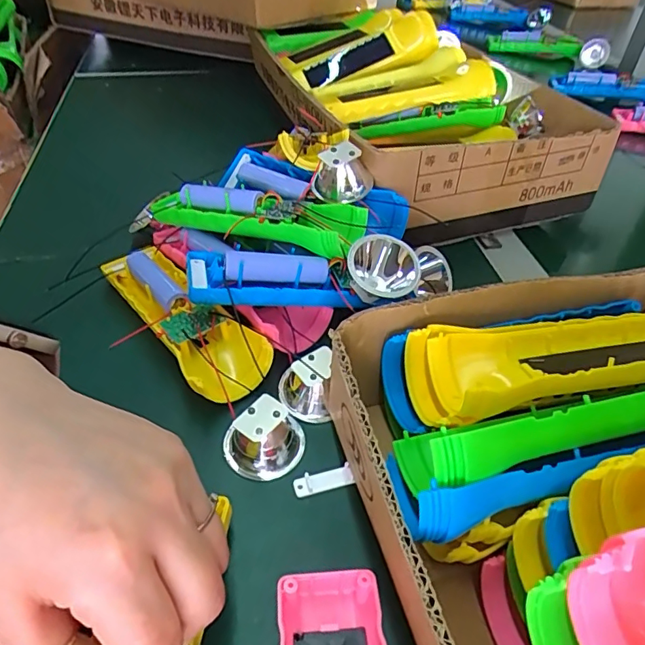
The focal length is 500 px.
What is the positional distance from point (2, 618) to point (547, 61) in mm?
937

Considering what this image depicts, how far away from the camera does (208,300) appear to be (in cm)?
29.2

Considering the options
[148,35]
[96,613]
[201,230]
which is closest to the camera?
[96,613]

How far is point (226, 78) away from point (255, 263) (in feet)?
1.44

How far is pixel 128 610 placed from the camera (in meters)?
0.15

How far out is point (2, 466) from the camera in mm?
159

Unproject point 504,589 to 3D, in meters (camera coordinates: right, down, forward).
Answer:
(0.075, 0.110, 0.206)

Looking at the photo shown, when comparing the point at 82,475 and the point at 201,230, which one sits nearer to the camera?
the point at 82,475

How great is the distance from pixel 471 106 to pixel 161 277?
0.972ft

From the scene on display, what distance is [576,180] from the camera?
399 mm

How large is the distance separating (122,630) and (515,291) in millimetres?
224

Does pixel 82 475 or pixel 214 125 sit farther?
pixel 214 125

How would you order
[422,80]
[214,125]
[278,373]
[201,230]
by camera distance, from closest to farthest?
1. [278,373]
2. [201,230]
3. [422,80]
4. [214,125]

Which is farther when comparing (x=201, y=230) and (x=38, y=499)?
(x=201, y=230)

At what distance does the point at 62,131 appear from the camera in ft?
1.99

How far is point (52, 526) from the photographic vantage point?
0.15m

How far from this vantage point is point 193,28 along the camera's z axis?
2.184 ft

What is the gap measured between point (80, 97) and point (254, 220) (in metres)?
0.46

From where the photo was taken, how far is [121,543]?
0.15 m

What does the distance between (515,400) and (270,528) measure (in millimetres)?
133

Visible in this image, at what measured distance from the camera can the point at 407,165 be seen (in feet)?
1.15

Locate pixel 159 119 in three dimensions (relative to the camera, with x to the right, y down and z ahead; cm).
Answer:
(-20.5, -25.5, 63.0)

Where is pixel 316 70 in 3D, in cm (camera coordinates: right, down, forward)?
(-0.5, -24.3, 48.5)
